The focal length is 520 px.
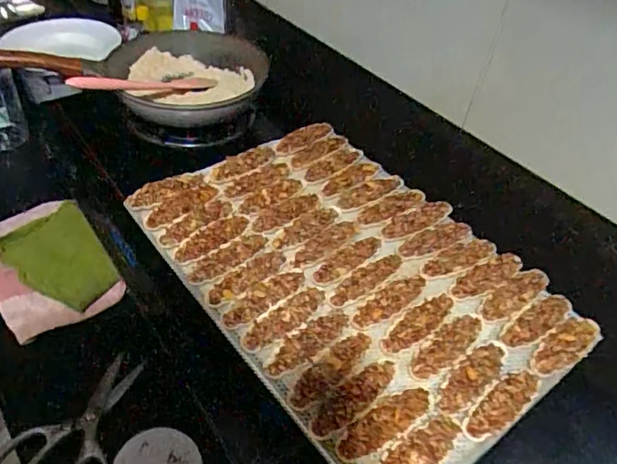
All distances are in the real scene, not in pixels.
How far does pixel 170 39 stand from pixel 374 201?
0.51 metres

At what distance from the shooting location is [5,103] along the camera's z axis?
92.2cm

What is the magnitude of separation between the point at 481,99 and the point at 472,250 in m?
0.38

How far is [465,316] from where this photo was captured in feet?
1.80

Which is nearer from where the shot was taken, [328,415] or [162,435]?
[328,415]

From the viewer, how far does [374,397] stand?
462mm

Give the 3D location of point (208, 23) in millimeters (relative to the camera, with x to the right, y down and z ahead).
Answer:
(-209, -435, 1092)

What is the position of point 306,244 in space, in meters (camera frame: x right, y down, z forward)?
(-0.003, 0.014, 0.592)

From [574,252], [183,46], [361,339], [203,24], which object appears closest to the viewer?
[361,339]

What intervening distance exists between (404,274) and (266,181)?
8.37 inches

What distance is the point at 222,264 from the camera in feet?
1.83

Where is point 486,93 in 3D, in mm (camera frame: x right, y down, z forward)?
(287, -222, 866)

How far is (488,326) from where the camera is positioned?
1.783 ft

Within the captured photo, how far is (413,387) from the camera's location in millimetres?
481

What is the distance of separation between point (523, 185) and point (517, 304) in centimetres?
14.2

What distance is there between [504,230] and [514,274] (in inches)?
2.48

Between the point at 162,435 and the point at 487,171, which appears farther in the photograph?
the point at 487,171

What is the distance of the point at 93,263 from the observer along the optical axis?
70.7cm

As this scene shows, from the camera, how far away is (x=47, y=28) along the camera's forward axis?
1054 millimetres

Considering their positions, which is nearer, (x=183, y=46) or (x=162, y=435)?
(x=162, y=435)

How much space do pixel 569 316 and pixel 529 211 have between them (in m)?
0.13

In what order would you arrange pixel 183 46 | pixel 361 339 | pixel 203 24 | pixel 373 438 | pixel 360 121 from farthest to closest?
pixel 203 24
pixel 183 46
pixel 360 121
pixel 361 339
pixel 373 438

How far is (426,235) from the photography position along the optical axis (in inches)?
24.62
